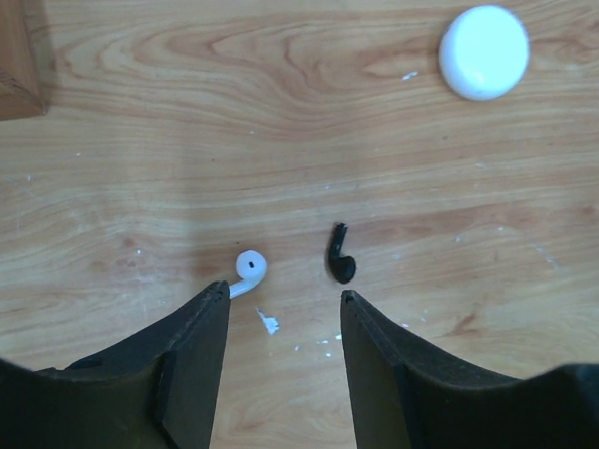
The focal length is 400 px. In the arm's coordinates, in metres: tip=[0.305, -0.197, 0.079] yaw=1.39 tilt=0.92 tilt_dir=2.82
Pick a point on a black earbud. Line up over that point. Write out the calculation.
Black earbud: at (341, 264)
Spot straight below the gripper: (262, 283)
Gap right in the image ≈ 0.041 m
Gap up in the image ≈ 0.011 m
Image right, in the arm's axes = (cos(yaw), sin(yaw)) = (cos(1.39), sin(1.39)) = (0.180, 0.984)
Image up, in the arm's axes = (-sin(yaw), cos(yaw)) = (-0.984, 0.180)
Move = gap right · image right + gap up · image up = 0.041 · (0.180, 0.984) + 0.011 · (-0.984, 0.180) = (-0.003, 0.042) m
Target = tip + move = (0.305, -0.197) + (-0.003, 0.042) = (0.302, -0.155) m
Length of the move = √((-0.003)² + 0.042²) = 0.042 m
Lined up already (within 0.02 m)? 0.042 ≥ 0.02, so no
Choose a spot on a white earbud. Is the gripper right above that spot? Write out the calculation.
White earbud: at (251, 262)
Spot straight below the gripper: (262, 283)
Gap right in the image ≈ -0.007 m
Gap up in the image ≈ 0.011 m
Image right, in the arm's axes = (cos(yaw), sin(yaw)) = (cos(1.39), sin(1.39)) = (0.180, 0.984)
Image up, in the arm's axes = (-sin(yaw), cos(yaw)) = (-0.984, 0.180)
Move = gap right · image right + gap up · image up = -0.007 · (0.180, 0.984) + 0.011 · (-0.984, 0.180) = (-0.012, -0.005) m
Target = tip + move = (0.305, -0.197) + (-0.012, -0.005) = (0.293, -0.202) m
Length of the move = √((-0.012)² + (-0.005)²) = 0.013 m
Lined up (within 0.02 m)? 0.013 < 0.02, so yes
